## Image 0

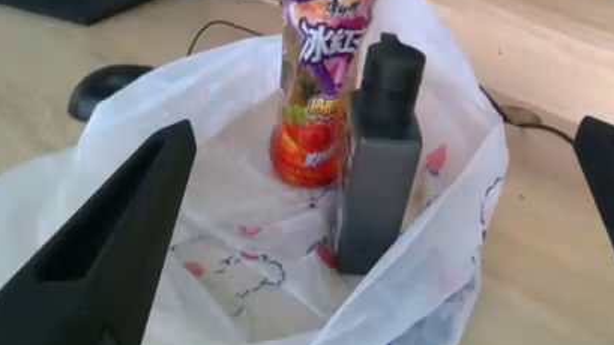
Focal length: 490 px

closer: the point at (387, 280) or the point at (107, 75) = the point at (387, 280)
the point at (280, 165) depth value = 36.9 cm
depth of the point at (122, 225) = 8.8 cm
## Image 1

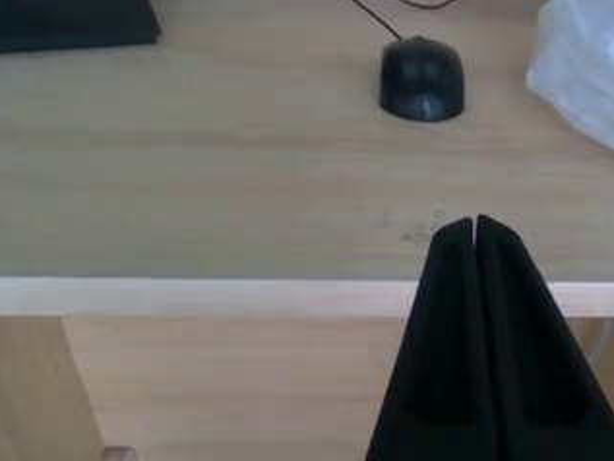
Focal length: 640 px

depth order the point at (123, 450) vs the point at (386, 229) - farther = the point at (123, 450)
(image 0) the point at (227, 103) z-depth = 36.6 cm
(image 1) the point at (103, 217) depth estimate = 28.7 cm
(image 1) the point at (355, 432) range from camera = 103.5 cm
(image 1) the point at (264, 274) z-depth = 25.2 cm
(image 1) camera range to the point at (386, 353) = 92.1 cm
